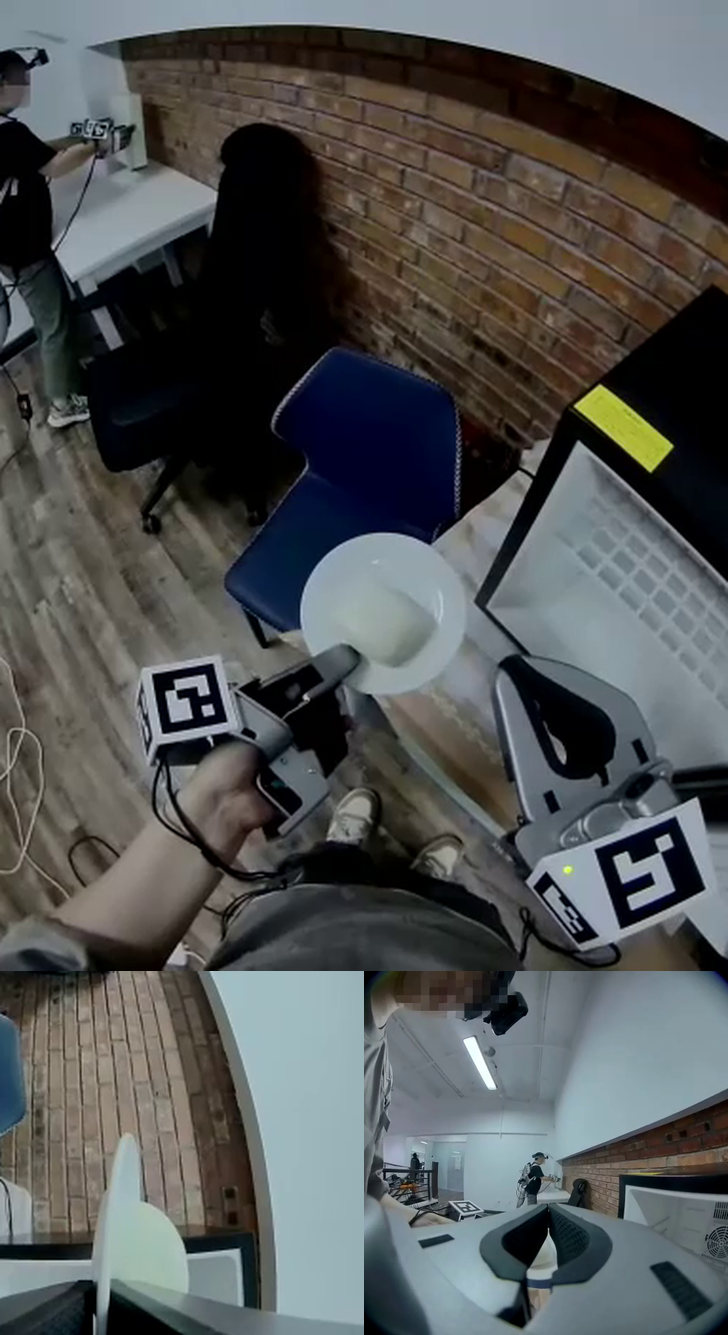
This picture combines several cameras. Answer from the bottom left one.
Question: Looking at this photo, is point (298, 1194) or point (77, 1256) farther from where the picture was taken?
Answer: point (298, 1194)

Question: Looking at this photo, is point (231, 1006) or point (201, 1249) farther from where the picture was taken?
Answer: point (231, 1006)

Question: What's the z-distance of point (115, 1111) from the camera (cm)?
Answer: 76.6

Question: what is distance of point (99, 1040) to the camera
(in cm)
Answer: 81.6

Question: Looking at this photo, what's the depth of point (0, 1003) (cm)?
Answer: 78.2

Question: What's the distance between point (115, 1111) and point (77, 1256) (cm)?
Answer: 55.4

